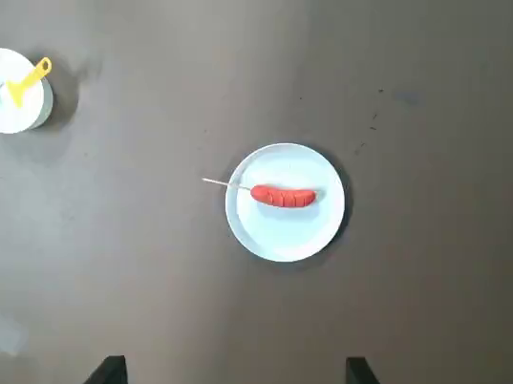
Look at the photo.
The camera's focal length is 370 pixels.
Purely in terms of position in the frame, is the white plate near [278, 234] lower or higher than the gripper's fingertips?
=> higher
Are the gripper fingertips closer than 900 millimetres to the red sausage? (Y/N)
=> Y
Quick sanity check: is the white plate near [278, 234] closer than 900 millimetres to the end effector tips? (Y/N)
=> Y
